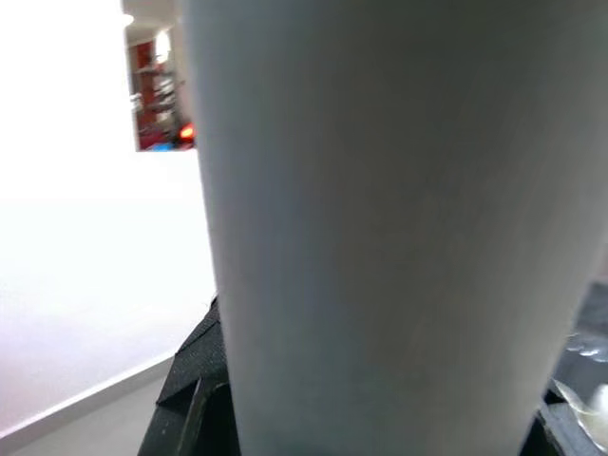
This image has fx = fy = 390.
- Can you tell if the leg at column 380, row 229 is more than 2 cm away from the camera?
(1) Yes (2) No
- (1) Yes
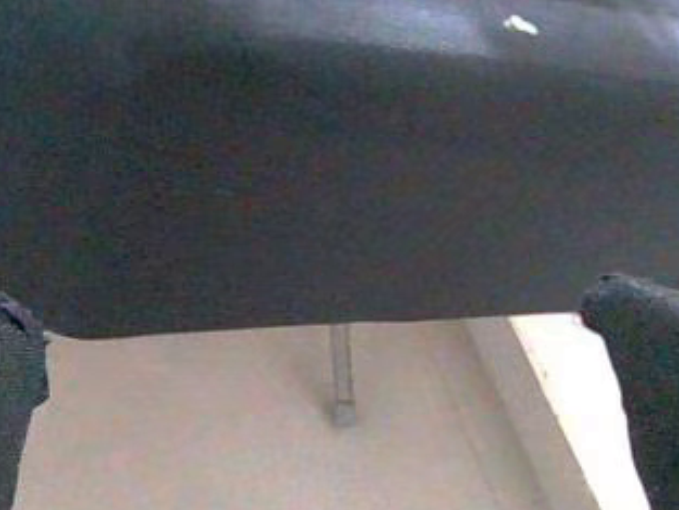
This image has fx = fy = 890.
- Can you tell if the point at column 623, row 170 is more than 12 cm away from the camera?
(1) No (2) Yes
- (2) Yes
